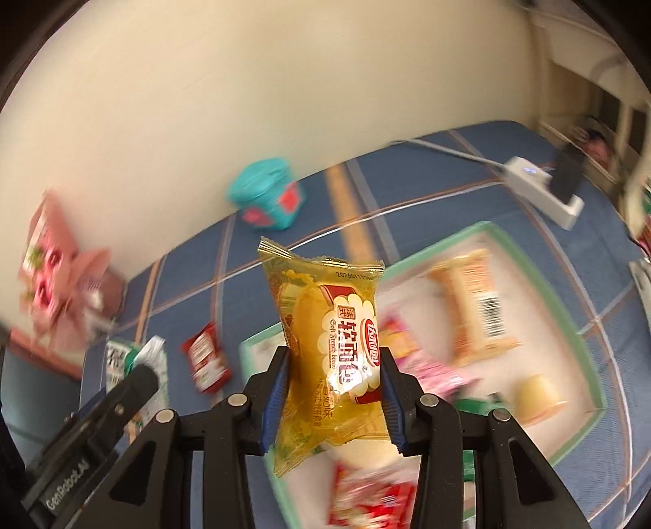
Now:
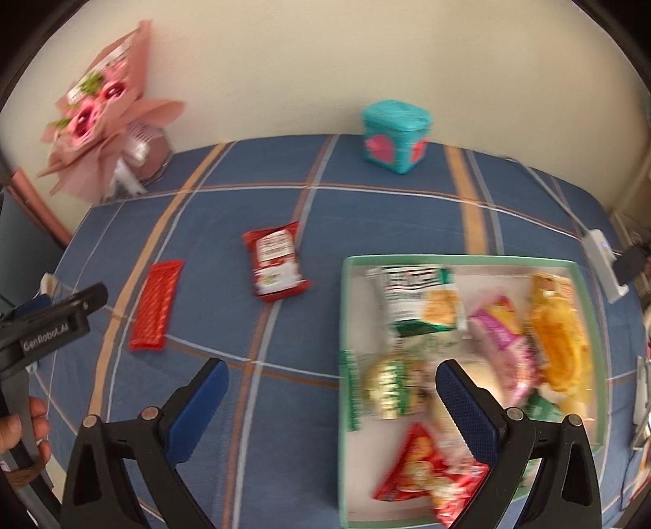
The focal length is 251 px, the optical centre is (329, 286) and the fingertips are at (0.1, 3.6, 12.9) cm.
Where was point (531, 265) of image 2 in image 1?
[427, 257]
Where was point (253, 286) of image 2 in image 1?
[195, 387]
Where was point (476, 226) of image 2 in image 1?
[362, 245]
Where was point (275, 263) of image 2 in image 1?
[204, 363]
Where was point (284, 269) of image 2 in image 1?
[209, 367]
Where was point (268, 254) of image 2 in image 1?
[198, 358]
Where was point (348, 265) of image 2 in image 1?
[244, 349]
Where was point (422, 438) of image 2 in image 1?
[342, 472]
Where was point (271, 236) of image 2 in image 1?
[196, 342]
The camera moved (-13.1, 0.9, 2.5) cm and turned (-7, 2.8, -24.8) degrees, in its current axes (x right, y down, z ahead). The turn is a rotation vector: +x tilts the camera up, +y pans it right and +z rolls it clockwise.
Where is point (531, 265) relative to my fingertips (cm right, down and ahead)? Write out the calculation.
In image 1: (427, 257)
Lens distortion: too large to triangulate
Depth ≈ 21.3 cm
Right of the camera ≈ 22.6 cm
Down from the camera ≈ -2.4 cm
From the fingertips = (right, down, depth) - fingertips = (22.6, -2.4, 21.3) - (0.1, 3.6, 12.9) = (22.5, -6.0, 8.4) cm
Is that point where the fingertips would close? no
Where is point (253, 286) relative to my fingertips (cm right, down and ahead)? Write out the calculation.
In image 1: (195, 387)
Lens distortion: too large to triangulate
Depth ≈ 25.6 cm
Right of the camera ≈ -8.1 cm
Down from the camera ≈ 0.0 cm
From the fingertips = (right, down, depth) - fingertips = (-8.1, 0.0, 25.6) - (0.1, 3.6, 12.9) = (-8.2, -3.6, 12.7) cm
Is that point where the fingertips would close? no
